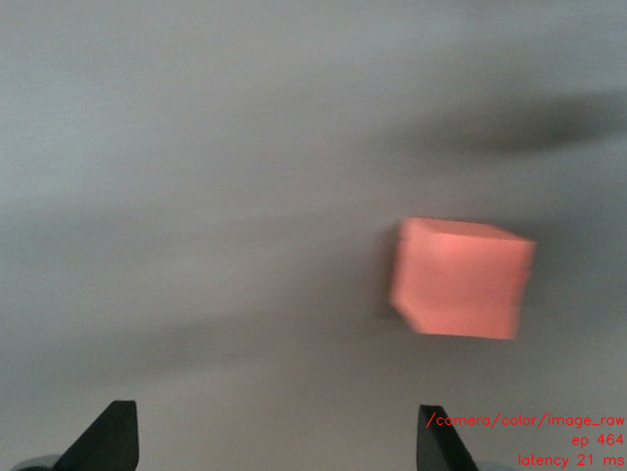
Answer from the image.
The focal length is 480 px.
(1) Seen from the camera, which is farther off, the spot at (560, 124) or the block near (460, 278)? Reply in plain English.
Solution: I think the spot at (560, 124).
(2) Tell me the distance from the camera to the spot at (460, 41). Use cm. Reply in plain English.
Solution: Estimated at 30.8 centimeters.
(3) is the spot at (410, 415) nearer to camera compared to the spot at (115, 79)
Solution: No.
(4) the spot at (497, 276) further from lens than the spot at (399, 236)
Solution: No.
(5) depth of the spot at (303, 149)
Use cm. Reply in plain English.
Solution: The camera is 31.4 centimeters from the spot at (303, 149).
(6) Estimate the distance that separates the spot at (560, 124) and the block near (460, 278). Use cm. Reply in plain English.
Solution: Somewhere around 13.6 centimeters.
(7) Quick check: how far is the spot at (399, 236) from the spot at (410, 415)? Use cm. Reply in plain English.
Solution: About 14.0 centimeters.
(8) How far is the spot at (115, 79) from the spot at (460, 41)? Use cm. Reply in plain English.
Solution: Estimated: 21.9 centimeters.
